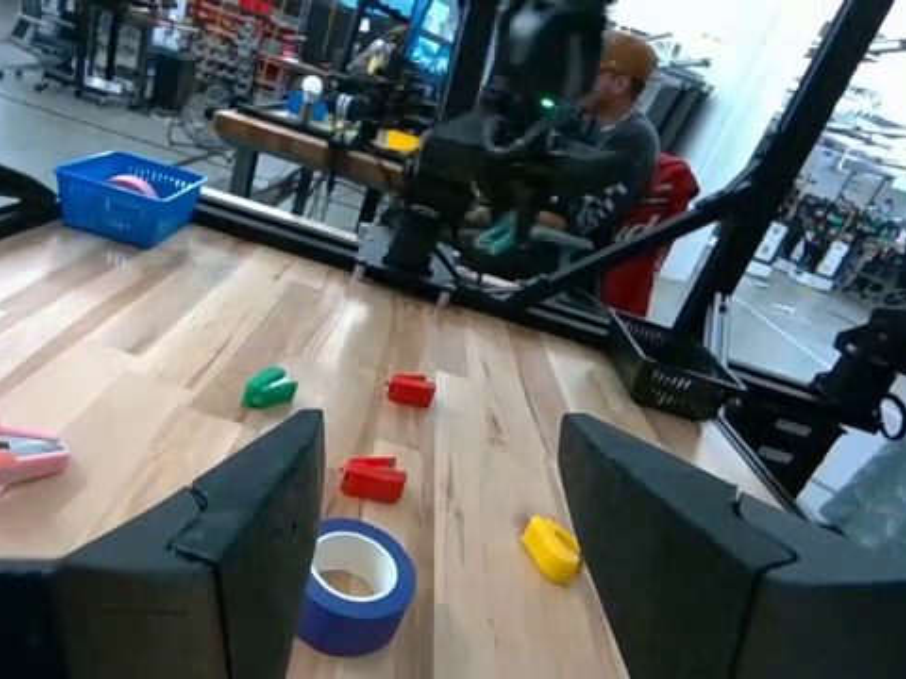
Ranked by vertical place in the image, with rank 1 nearest the top edge, which of the pink staple remover or the purple-blue tape roll has the higher-numbered rank?
=> The purple-blue tape roll
Which way, left or right in the image, would the purple-blue tape roll be shoved if the pink staple remover were pushed straight into it?
=> Right
To find the pink staple remover in the image after spotting the purple-blue tape roll, should I look right or left?
=> Left
Trimming the image from the bottom edge upward, which of the pink staple remover or the purple-blue tape roll stays visible longer?
=> The pink staple remover
